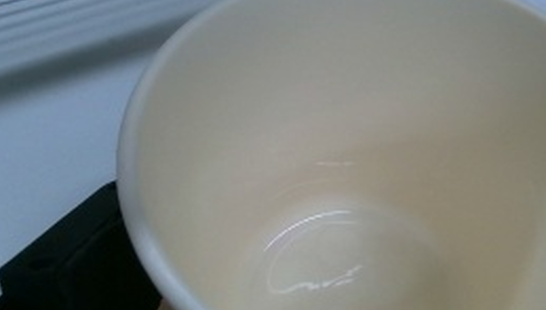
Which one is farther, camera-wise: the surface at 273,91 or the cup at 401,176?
The cup at 401,176 lies farther out.
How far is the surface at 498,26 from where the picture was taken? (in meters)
0.089 m or so.
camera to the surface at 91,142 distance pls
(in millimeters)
Roughly 165 mm from the viewpoint.
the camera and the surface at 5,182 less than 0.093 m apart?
No.
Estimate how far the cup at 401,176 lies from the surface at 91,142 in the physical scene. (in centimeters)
Estimated: 10.6 cm.
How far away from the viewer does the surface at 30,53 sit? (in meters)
The depth is 0.194 m.
